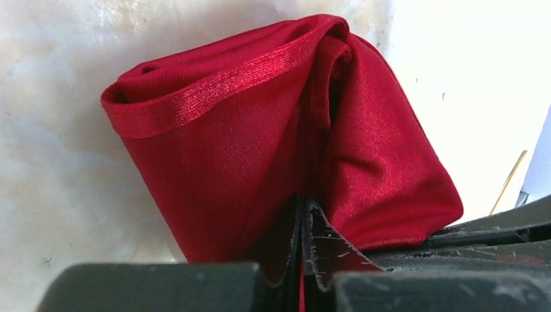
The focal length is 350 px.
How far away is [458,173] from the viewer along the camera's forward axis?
301mm

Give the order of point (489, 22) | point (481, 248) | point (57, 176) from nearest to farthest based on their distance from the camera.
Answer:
point (57, 176), point (481, 248), point (489, 22)

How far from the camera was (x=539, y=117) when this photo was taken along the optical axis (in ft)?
1.490

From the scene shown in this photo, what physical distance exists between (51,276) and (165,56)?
66 mm

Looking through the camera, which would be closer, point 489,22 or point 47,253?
point 47,253

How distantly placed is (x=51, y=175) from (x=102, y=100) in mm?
23

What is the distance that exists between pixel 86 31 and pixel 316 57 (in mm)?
63

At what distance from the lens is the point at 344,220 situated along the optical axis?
0.117m

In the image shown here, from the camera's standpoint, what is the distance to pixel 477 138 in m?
0.304

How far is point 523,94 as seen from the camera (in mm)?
361

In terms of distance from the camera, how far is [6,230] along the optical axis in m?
0.087

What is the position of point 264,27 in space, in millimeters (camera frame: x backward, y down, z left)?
(-108, -39, 3)

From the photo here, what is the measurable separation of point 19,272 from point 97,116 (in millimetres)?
44

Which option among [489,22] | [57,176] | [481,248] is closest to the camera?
[57,176]

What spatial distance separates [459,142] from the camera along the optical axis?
27.3 cm

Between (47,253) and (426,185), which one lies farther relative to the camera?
(426,185)

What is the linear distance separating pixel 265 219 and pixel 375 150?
44 mm

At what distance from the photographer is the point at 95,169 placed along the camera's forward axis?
0.095 meters

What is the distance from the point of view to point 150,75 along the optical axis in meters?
0.087

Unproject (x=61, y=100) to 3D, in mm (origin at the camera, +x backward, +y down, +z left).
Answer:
(-85, -13, 49)

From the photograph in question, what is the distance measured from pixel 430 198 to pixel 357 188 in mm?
30

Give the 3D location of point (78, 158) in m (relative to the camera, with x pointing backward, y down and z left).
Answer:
(-0.091, 0.001, 0.049)
